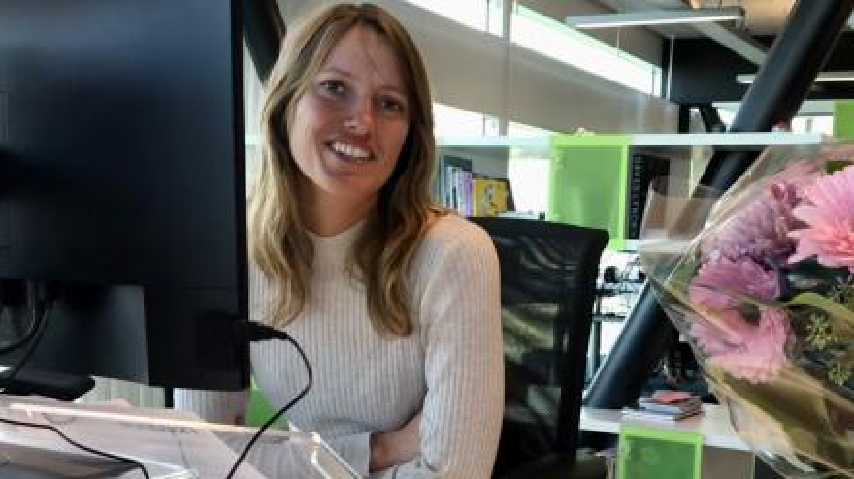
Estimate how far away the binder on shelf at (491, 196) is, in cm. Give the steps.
Endpoints: (471, 198), (513, 198)
Physical span ≈ 17.8 cm
Span in the image = 513 − 471 = 42 px
Focal length ≈ 1020 px
Depth = focal length × physical span ÷ span in the image = 1020 × 17.8 ÷ 42 = 432.3 cm
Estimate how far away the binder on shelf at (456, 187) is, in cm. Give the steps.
Endpoints: (456, 155), (453, 211)
Physical span ≈ 23.4 cm
Span in the image = √((456 − 453)² + (211 − 155)²) = 56 px
Depth = focal length × physical span ÷ span in the image = 1020 × 23.4 ÷ 56 = 426.2 cm
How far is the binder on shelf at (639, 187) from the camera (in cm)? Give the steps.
Endpoints: (642, 151), (636, 238)
Physical span ≈ 32.1 cm
Span in the image = √((642 − 636)² + (238 − 151)²) = 87 px
Depth = focal length × physical span ÷ span in the image = 1020 × 32.1 ÷ 87 = 376.3 cm
